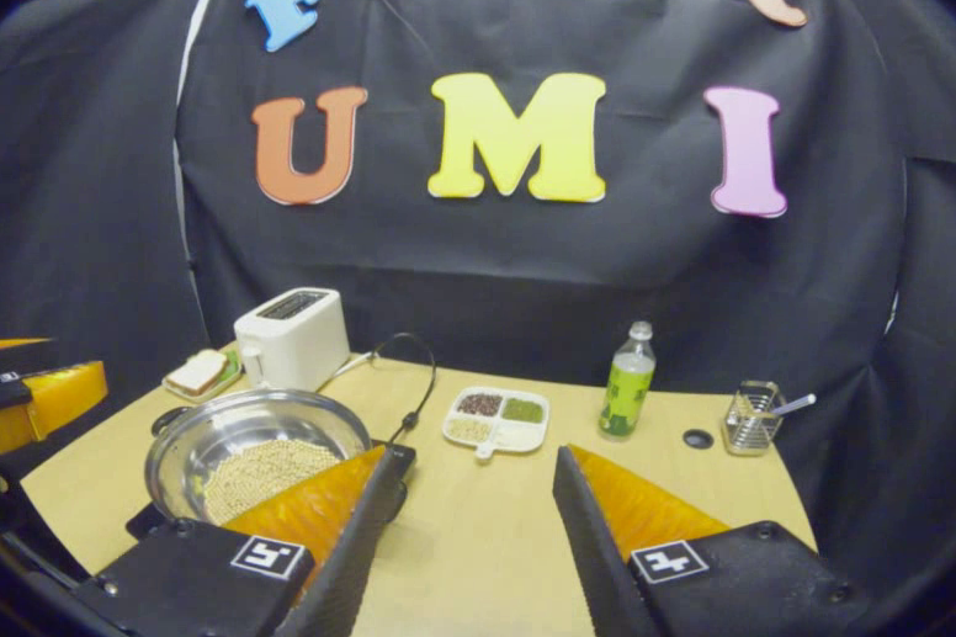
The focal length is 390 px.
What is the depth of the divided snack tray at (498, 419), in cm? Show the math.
True size: about 15.3 cm
Edge pixels: (445, 416), (545, 433)
Size in the image = sqrt((545 - 445)^2 + (433 - 416)^2) = 101 px
Depth = focal length * true size / size in the image = 390 * 15.3 / 101 = 59.1 cm
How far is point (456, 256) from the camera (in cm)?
79.4
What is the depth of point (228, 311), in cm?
91.9
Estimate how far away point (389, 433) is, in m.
0.552
